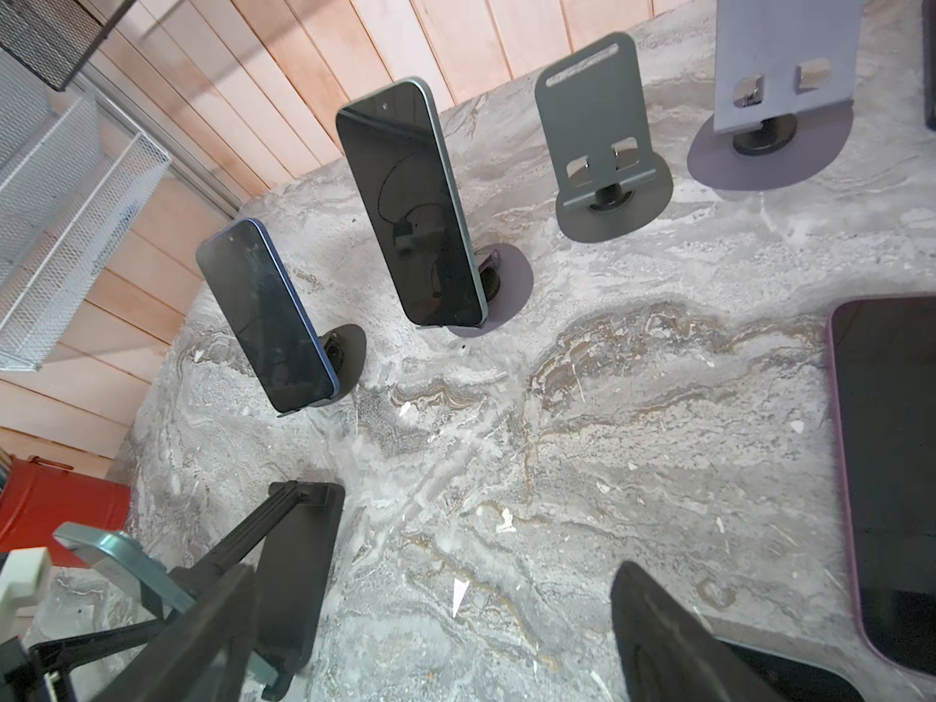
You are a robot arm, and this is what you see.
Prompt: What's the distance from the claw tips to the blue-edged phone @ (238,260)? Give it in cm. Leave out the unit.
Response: 30.1

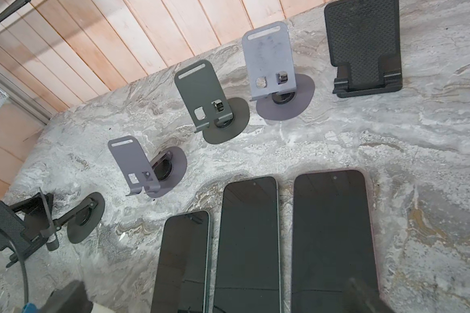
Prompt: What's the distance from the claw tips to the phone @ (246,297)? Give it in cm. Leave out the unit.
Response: 20.2

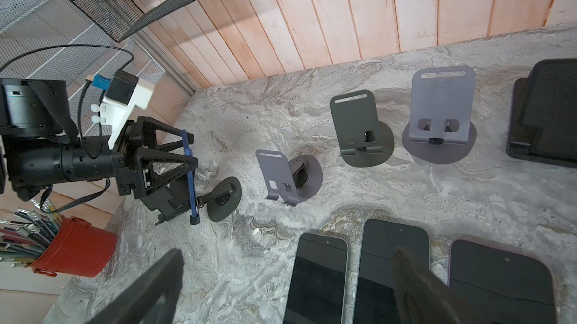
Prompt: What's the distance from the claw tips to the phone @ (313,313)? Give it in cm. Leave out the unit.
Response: 22.4

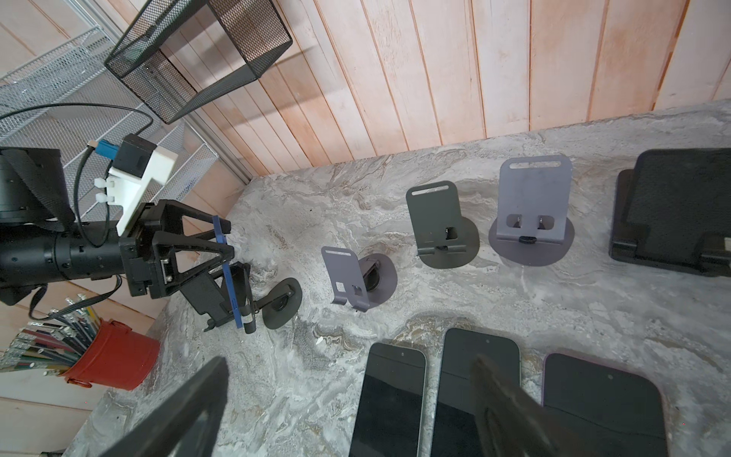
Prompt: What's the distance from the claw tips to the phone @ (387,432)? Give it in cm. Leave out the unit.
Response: 23.4

